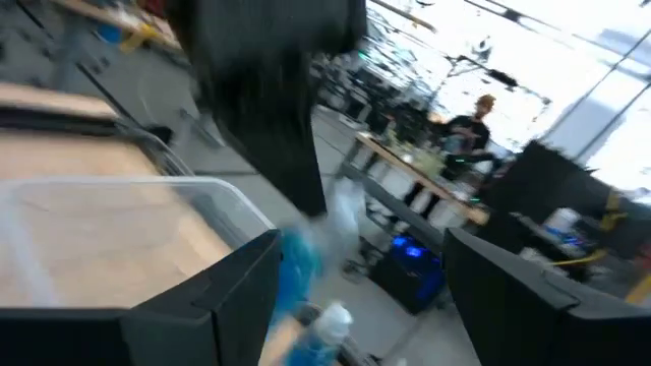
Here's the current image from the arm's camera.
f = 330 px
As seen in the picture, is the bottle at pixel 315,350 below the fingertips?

yes

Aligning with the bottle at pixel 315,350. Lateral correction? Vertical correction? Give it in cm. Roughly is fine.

left by 2 cm, down by 21 cm

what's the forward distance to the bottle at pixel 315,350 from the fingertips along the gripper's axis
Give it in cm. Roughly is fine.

14 cm

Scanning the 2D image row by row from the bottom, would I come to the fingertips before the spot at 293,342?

no

